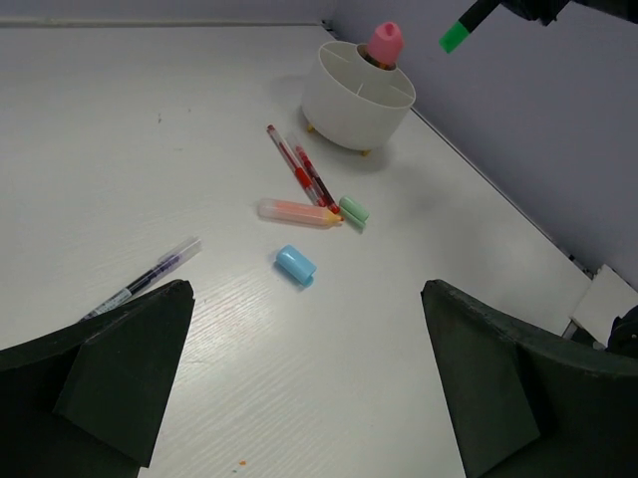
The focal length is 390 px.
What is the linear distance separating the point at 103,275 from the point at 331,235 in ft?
0.785

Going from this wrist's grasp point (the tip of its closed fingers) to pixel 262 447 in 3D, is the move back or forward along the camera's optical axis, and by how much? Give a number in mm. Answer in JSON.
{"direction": "forward", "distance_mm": 149}

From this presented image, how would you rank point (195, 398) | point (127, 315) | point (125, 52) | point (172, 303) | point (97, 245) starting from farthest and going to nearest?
point (125, 52) > point (97, 245) > point (195, 398) > point (172, 303) > point (127, 315)

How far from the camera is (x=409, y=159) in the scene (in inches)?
24.61

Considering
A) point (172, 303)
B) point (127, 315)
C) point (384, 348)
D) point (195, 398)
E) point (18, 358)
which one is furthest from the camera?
point (384, 348)

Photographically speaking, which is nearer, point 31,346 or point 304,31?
point 31,346

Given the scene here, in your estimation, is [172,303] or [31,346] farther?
[172,303]

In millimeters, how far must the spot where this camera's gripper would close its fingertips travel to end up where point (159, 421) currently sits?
66

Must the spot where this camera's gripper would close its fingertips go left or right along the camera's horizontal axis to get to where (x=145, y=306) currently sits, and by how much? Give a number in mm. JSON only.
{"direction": "left", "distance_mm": 46}

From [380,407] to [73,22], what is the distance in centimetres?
61.6

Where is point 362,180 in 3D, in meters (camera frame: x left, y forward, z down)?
(-0.056, 0.545, -0.089)

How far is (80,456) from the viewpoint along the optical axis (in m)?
0.083

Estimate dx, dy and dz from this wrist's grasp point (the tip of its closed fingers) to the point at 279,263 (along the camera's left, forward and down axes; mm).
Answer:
(37, 250, 3)

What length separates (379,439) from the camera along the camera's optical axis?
1.102ft

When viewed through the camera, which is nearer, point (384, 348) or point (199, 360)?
point (199, 360)

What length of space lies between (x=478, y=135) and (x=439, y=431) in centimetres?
55.7

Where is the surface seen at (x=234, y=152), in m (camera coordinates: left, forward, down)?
(0.108, 0.481, -0.114)

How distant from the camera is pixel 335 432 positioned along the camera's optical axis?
0.326m

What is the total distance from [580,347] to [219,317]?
306 millimetres

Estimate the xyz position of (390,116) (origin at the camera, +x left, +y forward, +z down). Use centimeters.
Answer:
(-9.1, 51.6, -17.1)

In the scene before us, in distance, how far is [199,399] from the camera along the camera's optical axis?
0.302 metres

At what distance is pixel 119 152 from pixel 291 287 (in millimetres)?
234

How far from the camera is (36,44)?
0.464 meters

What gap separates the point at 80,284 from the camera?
12.50 inches

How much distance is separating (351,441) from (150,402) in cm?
25.5

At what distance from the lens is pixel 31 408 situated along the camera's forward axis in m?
0.069

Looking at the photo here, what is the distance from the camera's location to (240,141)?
19.54 inches
